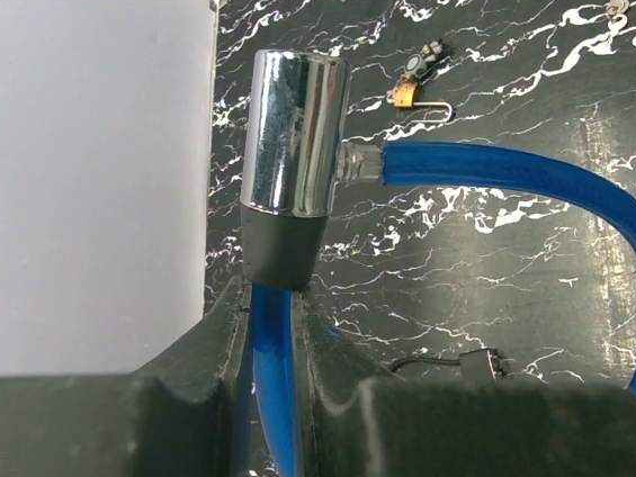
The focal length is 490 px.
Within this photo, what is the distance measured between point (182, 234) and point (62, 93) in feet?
0.977

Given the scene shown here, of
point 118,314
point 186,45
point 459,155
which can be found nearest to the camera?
point 459,155

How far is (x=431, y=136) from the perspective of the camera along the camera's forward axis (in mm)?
583

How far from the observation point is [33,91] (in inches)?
26.91

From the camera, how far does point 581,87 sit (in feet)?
1.582

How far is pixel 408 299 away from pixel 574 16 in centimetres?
33.6

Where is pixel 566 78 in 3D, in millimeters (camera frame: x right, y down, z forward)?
(243, -158, 492)

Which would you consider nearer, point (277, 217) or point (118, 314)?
point (277, 217)

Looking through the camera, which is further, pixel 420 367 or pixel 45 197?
pixel 45 197

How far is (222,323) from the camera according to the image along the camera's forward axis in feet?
0.337

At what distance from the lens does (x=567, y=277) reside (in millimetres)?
464

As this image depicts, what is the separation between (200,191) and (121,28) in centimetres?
31.5

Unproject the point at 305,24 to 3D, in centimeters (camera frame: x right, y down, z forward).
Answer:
(-2.1, -34.2, 77.0)

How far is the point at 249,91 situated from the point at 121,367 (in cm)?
50.6

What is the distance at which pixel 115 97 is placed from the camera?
78.6 centimetres

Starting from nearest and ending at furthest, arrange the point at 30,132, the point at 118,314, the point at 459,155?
the point at 459,155 → the point at 30,132 → the point at 118,314

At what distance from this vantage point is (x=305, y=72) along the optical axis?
0.112 metres

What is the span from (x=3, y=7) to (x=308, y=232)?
30.99 inches

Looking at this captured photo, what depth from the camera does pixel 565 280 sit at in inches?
18.28

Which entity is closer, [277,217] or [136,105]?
[277,217]

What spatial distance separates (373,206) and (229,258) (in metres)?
0.292

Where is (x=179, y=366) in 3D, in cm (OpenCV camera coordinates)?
(-2.3, 2.1, 7.9)

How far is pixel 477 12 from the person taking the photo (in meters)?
0.569
